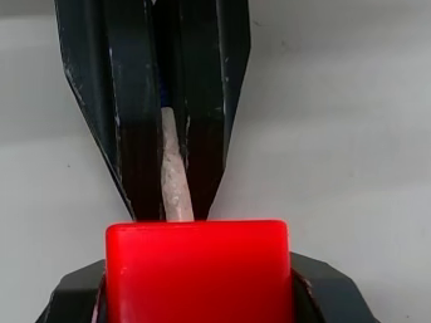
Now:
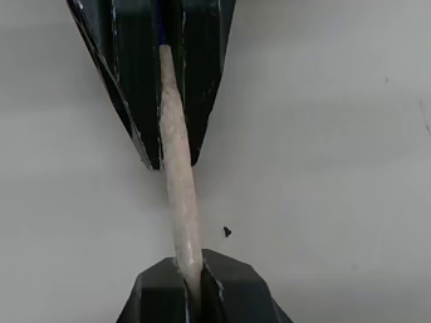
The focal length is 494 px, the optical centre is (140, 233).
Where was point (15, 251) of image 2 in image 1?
out of view
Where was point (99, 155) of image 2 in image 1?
[94, 190]
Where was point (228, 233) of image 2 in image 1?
hidden
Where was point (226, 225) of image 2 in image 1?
hidden
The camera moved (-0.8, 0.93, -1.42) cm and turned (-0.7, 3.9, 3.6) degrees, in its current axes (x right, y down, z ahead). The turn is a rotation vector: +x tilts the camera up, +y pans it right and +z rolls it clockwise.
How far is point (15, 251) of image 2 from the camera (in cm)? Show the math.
Match in image 1: out of view, so can't triangulate
Depth by eye ≈ 11.2 cm
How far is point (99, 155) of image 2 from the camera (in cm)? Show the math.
Match in image 1: (94, 190)
Lens distortion: small
With the camera's turn undone = (94, 190) rotated by (0.7, -3.9, -3.6) degrees = (57, 188)
Parallax in x = 57 - 99 = -42 px
Pixels from centre = 57 - 140 = -83 px
Depth = (focal length · move right - pixels from centre · move ahead) / parallax = (494 · (-0.8) - (-83) · (-1.42)) / (-42) = (-395.2 - 117.86) / (-42) = -513.06 / (-42) = 12.2 cm
